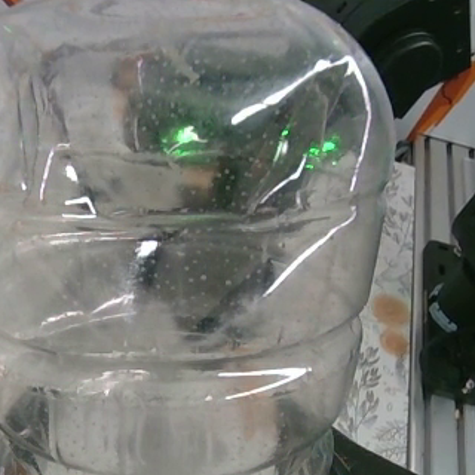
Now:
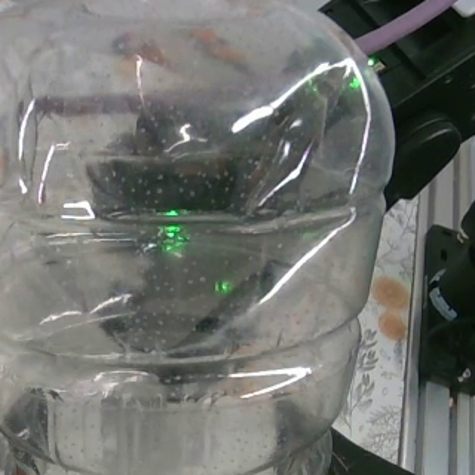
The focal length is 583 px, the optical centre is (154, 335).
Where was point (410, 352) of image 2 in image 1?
[413, 367]
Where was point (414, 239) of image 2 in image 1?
[412, 256]
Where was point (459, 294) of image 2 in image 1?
[458, 306]
